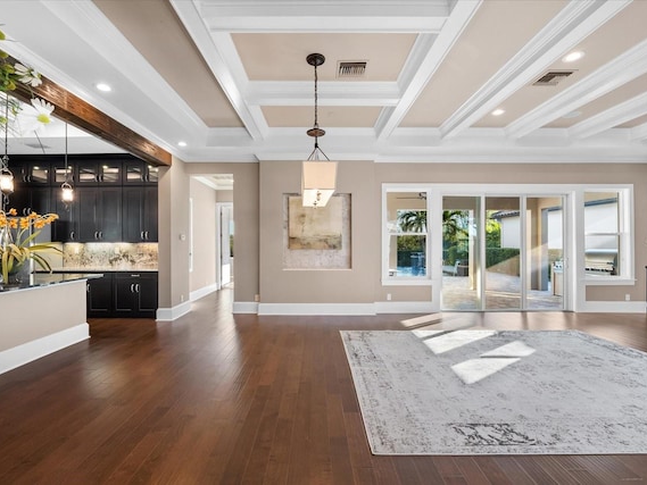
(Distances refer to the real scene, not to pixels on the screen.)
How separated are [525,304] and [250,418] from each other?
606 centimetres

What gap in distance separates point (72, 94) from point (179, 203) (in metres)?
2.97

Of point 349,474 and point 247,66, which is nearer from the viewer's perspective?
point 349,474

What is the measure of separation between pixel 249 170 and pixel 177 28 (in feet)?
12.3

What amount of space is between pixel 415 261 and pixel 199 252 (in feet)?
16.8

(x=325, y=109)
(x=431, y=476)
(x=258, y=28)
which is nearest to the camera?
(x=431, y=476)

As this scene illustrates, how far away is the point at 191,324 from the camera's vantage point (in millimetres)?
5899

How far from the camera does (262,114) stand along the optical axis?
523cm

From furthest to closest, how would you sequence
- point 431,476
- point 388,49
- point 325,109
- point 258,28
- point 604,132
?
1. point 604,132
2. point 325,109
3. point 388,49
4. point 258,28
5. point 431,476

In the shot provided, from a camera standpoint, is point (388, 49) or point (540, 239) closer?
point (388, 49)

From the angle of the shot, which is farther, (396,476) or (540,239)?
(540,239)

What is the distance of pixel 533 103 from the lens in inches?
194

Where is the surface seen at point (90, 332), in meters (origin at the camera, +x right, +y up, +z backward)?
(-3.45, -1.33, -5.36)

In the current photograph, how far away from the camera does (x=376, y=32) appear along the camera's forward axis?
3.06m

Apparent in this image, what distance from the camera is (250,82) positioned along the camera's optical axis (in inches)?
172

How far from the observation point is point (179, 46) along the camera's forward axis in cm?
337

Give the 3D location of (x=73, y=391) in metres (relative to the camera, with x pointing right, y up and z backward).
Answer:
(-2.25, -1.34, -3.25)

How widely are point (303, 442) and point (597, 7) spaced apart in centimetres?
381

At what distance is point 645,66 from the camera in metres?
3.64

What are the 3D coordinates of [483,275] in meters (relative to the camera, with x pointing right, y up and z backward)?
(3.03, -0.62, -6.81)

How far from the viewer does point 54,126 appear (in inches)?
210

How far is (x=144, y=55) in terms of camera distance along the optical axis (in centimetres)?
352

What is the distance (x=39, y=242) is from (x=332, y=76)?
19.1ft
